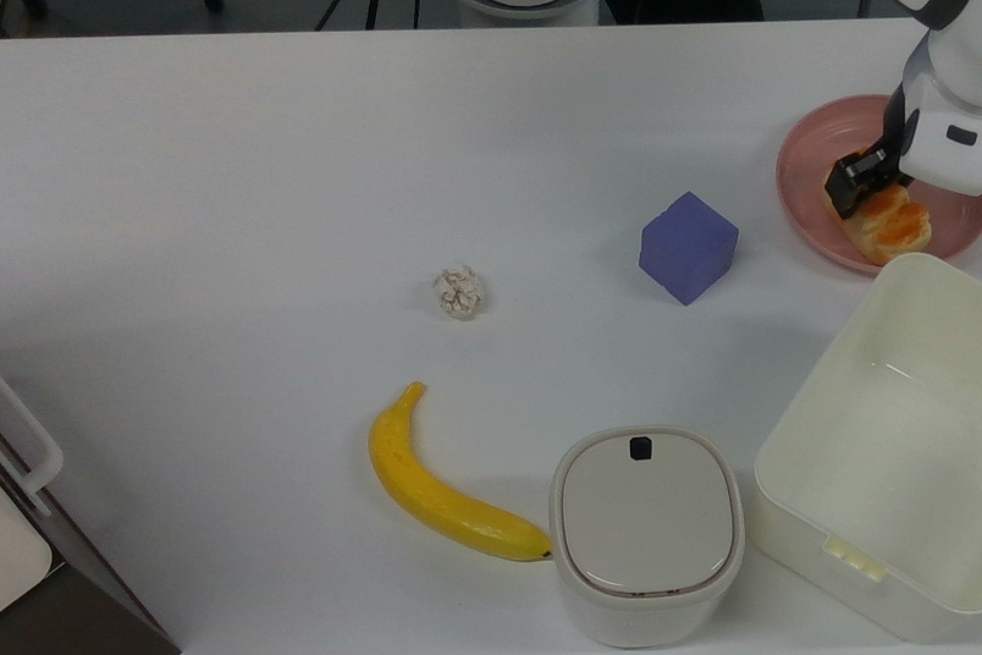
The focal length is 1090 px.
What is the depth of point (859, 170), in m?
0.88
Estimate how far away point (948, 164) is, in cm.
77.3
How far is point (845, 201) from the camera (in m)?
0.91
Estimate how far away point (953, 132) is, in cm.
77.2
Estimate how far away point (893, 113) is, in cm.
84.4
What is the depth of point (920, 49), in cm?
78.6
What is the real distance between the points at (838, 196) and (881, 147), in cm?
6.4
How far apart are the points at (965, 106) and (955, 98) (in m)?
0.01
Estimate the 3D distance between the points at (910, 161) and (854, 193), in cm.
12.5
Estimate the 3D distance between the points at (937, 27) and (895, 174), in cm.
17.2
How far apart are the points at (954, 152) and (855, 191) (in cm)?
13.1
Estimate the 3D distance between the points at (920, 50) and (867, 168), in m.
0.11
